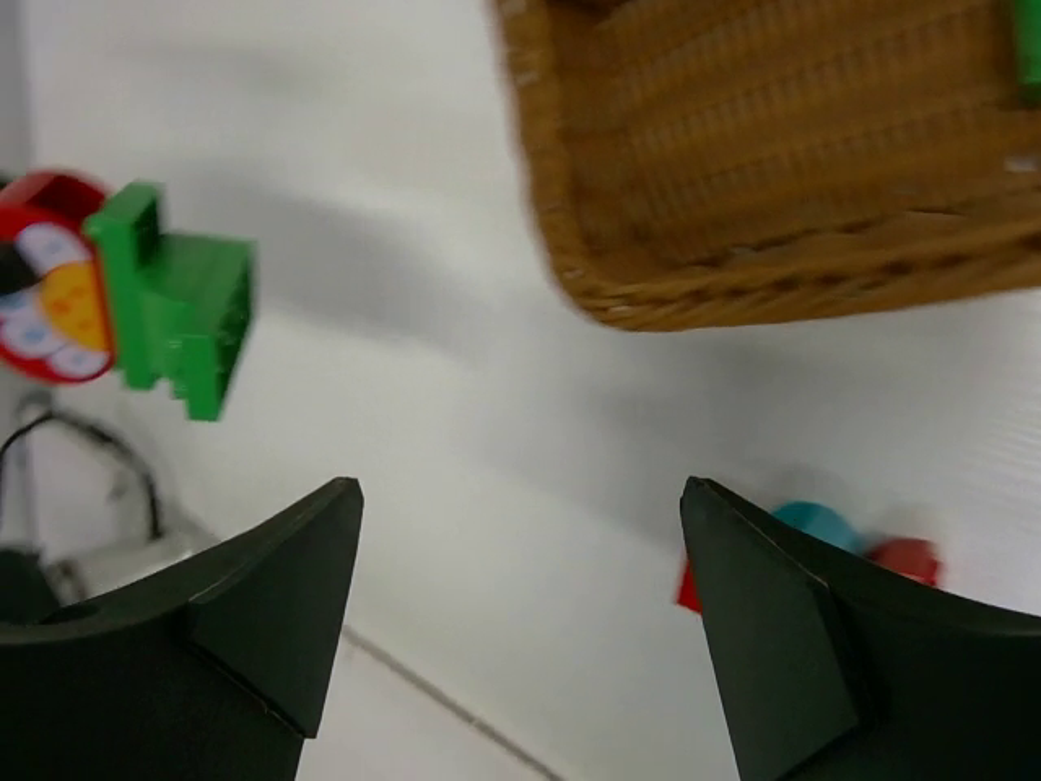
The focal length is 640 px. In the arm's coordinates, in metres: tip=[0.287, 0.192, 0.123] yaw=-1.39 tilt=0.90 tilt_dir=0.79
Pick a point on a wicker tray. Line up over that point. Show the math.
Wicker tray: at (745, 161)
Going straight down, the gripper lands at: (719, 409)
Offset right in the image ≈ 0.011 m
Offset up in the image ≈ 0.092 m
Image right, in the arm's axes = (cos(yaw), sin(yaw)) = (cos(-1.39), sin(-1.39)) = (0.180, -0.984)
Image up, in the arm's axes = (-sin(yaw), cos(yaw)) = (0.984, 0.180)
Move = offset right × image right + offset up × image up = 0.011 × (0.180, -0.984) + 0.092 × (0.984, 0.180) = (0.093, 0.006) m
Target = tip + move = (0.287, 0.192) + (0.093, 0.006) = (0.380, 0.198) m
Distance to move = √(0.093² + 0.006²) = 0.093 m
Lined up already (within 0.02 m)? 0.093 ≥ 0.02, so no
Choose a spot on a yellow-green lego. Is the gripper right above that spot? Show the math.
Yellow-green lego: at (179, 288)
Going straight down, the gripper lands at: (719, 409)
Offset right in the image ≈ -0.119 m
Offset up in the image ≈ 0.047 m
Image right, in the arm's axes = (cos(yaw), sin(yaw)) = (cos(-1.39), sin(-1.39)) = (0.180, -0.984)
Image up, in the arm's axes = (-sin(yaw), cos(yaw)) = (0.984, 0.180)
Move = offset right × image right + offset up × image up = -0.119 × (0.180, -0.984) + 0.047 × (0.984, 0.180) = (0.025, 0.126) m
Target = tip + move = (0.287, 0.192) + (0.025, 0.126) = (0.312, 0.318) m
Distance to move = √(0.025² + 0.126²) = 0.128 m
Lined up (within 0.02 m)? 0.128 ≥ 0.02, so no
